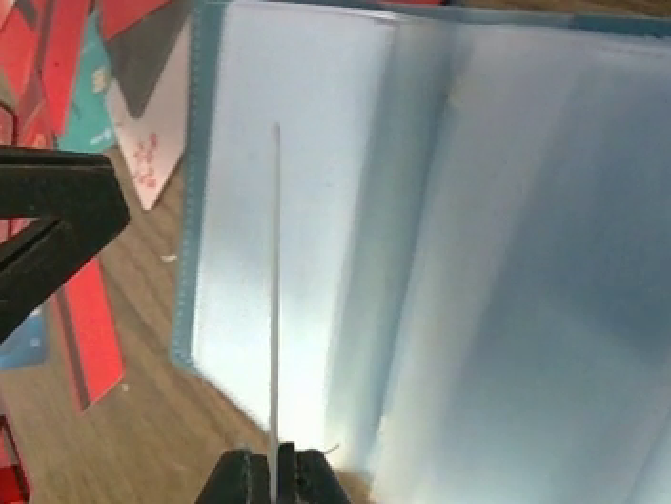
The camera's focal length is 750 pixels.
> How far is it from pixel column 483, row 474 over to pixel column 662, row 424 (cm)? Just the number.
3.3
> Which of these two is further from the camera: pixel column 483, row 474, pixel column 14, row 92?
pixel column 14, row 92
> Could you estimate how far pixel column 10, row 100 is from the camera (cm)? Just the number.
35.8
